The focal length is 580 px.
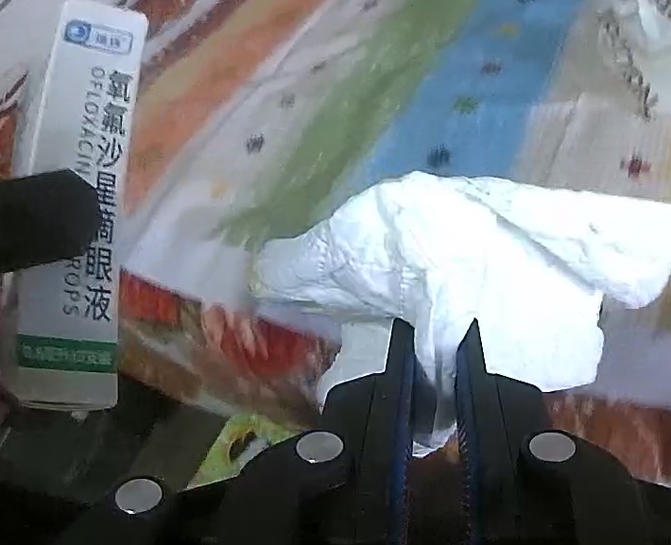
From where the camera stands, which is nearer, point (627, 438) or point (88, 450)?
point (627, 438)

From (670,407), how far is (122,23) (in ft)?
0.91

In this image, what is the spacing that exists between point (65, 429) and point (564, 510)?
0.98 m

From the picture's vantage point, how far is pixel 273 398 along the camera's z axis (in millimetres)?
451

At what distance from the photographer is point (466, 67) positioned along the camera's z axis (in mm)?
478

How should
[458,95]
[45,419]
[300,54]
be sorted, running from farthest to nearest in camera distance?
[45,419] > [300,54] > [458,95]

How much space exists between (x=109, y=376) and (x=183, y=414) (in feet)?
3.45

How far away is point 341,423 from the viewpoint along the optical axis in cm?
8.8

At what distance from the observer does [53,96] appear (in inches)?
4.81

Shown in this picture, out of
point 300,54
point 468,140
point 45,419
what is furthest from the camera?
point 45,419

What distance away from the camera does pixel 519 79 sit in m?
0.44

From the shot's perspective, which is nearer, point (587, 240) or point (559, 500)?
point (559, 500)

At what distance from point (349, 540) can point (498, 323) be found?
5.7 centimetres

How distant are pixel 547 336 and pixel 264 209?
14.36 inches

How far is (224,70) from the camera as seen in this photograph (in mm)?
659

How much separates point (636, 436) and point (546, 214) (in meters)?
0.20

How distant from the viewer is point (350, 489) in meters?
0.08

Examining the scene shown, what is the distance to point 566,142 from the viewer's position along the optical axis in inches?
14.62

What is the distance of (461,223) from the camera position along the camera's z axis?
10.7 cm

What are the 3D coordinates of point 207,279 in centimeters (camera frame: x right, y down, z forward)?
(-10.0, 0.6, 44.6)

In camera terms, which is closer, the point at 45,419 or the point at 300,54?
the point at 300,54

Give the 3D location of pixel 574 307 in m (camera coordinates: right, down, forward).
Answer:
(0.050, 0.008, 0.115)

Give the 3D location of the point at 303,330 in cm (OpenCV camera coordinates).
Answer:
(-2.1, 3.8, 37.8)
